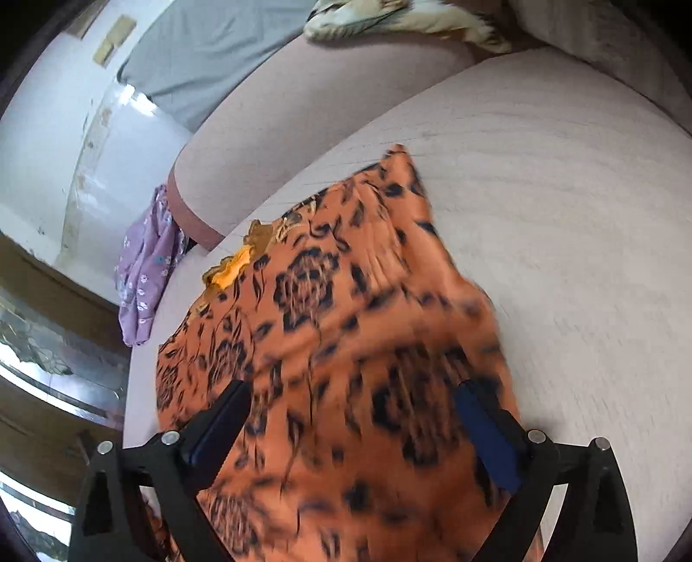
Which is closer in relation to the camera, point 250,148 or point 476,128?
point 476,128

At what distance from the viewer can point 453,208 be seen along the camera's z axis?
16.9 cm

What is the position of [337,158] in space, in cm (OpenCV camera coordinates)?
(-1.7, -19.2, 31.2)

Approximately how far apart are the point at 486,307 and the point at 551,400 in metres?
0.060

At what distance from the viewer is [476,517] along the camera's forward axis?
8.5cm

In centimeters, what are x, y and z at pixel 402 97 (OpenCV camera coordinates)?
(8.3, -33.8, 33.5)

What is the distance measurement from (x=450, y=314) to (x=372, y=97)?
0.480 metres

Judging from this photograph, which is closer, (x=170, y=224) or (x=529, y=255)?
(x=529, y=255)

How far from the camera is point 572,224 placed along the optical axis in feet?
0.375

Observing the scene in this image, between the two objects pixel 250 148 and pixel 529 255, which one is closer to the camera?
pixel 529 255

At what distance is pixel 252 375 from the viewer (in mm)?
203

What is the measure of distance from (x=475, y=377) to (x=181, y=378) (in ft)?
1.028

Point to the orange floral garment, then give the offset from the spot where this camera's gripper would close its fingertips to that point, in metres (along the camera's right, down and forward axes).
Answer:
[346,346], offset (-0.004, -0.011, 0.038)

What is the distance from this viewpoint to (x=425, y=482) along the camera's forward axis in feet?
0.355

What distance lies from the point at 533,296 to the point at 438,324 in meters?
0.055

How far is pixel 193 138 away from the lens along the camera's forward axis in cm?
44.5

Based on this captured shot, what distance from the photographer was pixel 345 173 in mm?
282

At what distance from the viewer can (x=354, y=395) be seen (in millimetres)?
151
